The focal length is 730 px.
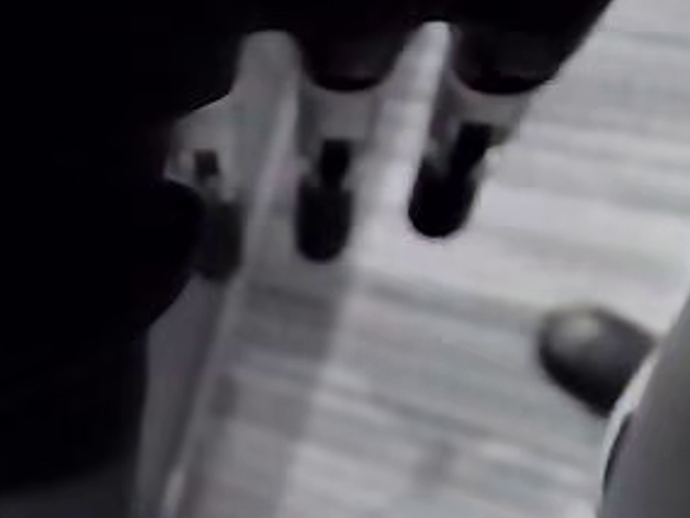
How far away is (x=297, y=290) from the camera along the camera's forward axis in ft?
2.027

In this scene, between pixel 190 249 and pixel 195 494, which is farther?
pixel 195 494

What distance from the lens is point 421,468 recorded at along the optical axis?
576mm

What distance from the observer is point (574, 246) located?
0.582 metres

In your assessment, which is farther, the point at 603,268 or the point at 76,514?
the point at 603,268

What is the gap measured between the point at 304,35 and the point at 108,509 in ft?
0.205

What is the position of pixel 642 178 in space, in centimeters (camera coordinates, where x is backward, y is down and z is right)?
(-58.1, -5.6, 21.6)

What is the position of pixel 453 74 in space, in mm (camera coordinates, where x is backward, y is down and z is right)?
(-136, -32, 18)

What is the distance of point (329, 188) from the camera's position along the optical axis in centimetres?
19.0

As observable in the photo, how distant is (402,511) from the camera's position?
573 millimetres

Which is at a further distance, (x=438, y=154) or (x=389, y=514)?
(x=389, y=514)

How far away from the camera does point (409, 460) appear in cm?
57.8

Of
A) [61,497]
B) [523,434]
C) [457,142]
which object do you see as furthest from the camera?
[523,434]

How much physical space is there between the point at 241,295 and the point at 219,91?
1.871 feet

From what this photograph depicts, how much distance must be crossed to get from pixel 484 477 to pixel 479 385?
7.0 cm

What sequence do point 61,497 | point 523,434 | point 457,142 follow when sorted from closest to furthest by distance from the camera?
point 61,497 → point 457,142 → point 523,434

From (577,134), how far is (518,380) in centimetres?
19.1

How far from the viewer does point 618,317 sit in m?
0.567

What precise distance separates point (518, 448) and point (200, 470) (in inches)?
10.21

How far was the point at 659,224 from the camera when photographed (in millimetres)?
573

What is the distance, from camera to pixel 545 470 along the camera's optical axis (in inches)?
22.00

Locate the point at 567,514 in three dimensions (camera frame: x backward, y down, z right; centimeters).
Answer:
(-55.0, 18.9, 16.3)

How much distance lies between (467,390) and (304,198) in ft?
1.356
